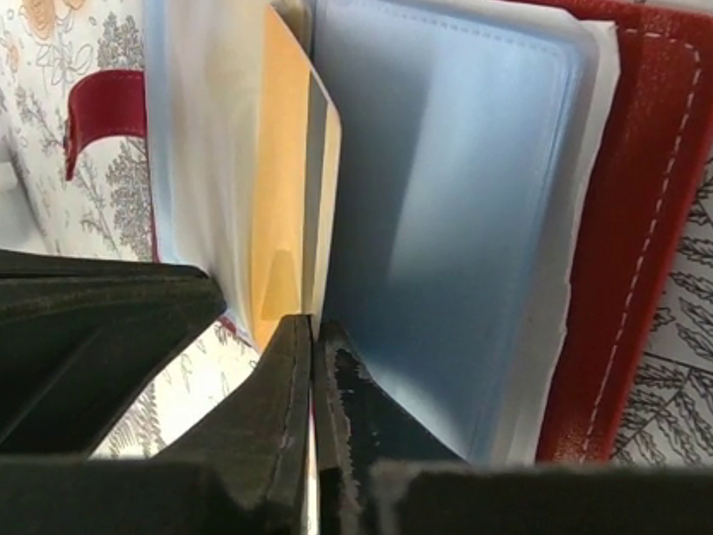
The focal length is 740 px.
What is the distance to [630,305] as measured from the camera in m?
0.110

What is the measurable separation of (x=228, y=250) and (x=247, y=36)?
5.6 cm

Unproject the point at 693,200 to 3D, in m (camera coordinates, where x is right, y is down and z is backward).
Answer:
(0.046, -0.009, -0.103)

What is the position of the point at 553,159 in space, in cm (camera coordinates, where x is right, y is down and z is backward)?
(2.7, -1.5, -10.4)

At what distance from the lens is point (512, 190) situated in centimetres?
11.1

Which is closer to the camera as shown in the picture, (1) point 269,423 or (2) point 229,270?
(1) point 269,423

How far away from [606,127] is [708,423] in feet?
0.148

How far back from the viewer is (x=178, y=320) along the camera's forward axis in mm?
192

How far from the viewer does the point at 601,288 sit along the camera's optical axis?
112 millimetres

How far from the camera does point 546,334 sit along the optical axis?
0.118 metres

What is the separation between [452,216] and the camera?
0.400 ft

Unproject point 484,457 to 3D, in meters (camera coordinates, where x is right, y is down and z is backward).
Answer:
(0.021, 0.032, -0.126)

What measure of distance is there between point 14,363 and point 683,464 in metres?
0.137

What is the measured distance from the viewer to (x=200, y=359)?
0.239 m

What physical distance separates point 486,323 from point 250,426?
4.7cm

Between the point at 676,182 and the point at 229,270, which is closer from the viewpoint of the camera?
the point at 676,182

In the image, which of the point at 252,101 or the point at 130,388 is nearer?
the point at 252,101

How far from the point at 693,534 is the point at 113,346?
0.549 ft

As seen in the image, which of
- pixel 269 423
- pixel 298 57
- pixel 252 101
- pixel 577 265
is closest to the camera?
pixel 269 423

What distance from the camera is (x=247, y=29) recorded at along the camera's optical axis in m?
0.154

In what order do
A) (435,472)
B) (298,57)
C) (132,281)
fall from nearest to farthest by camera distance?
(435,472) < (298,57) < (132,281)

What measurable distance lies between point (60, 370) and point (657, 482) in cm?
16.3

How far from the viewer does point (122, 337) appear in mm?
183
